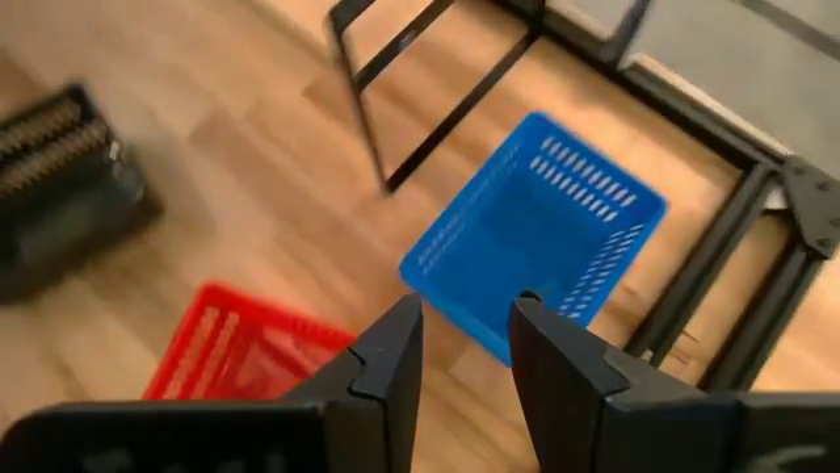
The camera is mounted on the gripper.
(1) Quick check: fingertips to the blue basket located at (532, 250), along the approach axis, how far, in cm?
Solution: I'd say 21.4 centimetres.
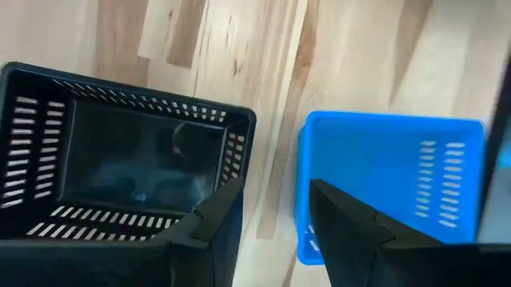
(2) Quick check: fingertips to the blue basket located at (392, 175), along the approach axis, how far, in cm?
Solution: I'd say 14.1 centimetres.
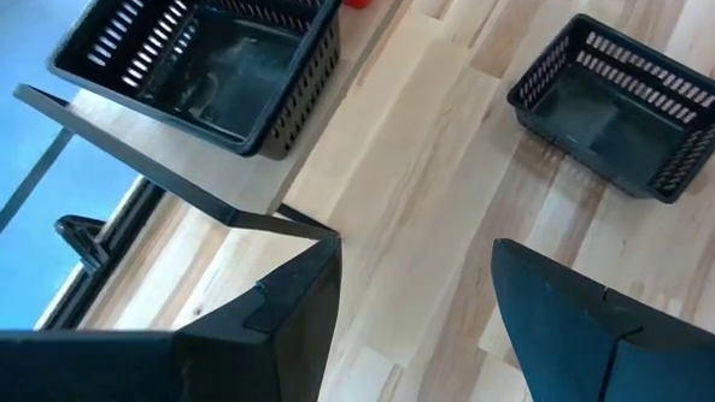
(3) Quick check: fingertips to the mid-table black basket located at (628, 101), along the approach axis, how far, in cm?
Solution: I'd say 28.9 centimetres.
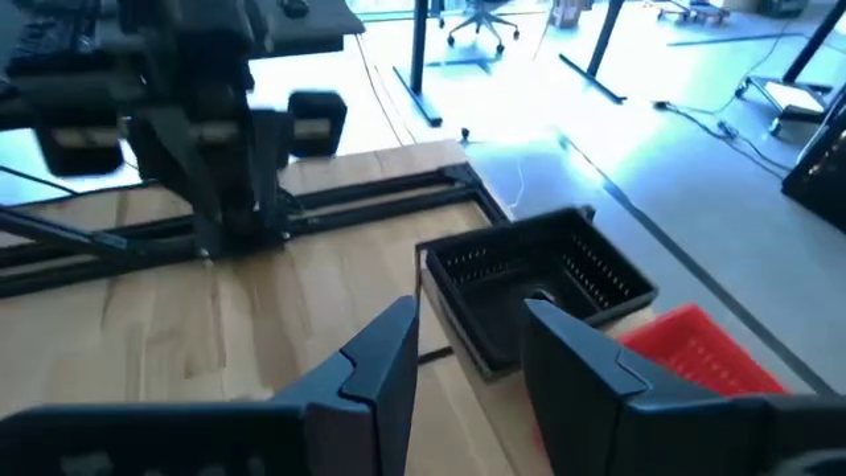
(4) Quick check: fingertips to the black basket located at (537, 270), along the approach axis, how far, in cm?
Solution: I'd say 28.9 centimetres.
